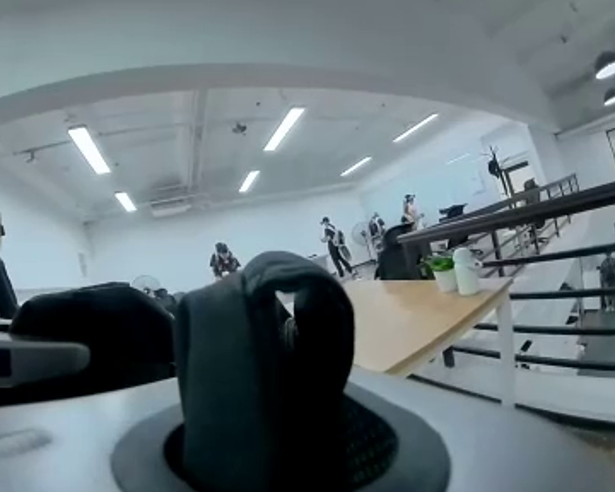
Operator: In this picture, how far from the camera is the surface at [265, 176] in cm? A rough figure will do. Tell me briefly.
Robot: 593cm, roughly.
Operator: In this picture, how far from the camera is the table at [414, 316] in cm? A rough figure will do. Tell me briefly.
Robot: 95cm, roughly.
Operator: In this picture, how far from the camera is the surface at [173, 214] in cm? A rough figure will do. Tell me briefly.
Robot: 565cm, roughly.
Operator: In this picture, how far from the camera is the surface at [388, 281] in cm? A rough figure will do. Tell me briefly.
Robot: 167cm, roughly.
